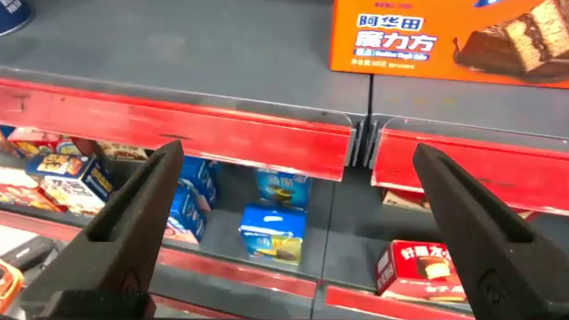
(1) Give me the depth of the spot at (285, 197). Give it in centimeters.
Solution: Roughly 57.2 centimeters.
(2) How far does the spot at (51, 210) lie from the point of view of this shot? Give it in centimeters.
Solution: Estimated at 62.4 centimeters.
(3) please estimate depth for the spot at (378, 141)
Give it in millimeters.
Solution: The depth is 195 millimeters.
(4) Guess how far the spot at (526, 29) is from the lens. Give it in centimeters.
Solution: 17.6 centimeters.
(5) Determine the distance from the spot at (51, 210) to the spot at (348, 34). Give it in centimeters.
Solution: 71.0 centimeters
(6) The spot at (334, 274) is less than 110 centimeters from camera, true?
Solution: Yes.
